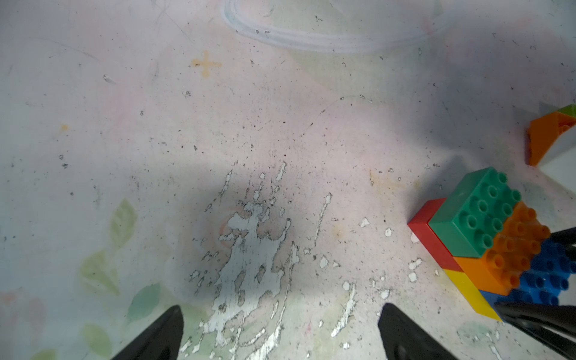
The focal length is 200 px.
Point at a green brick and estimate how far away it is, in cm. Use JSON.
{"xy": [469, 219], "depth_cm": 14.1}
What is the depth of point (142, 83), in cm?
16.0
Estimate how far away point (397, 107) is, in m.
0.19
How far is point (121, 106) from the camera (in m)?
0.15
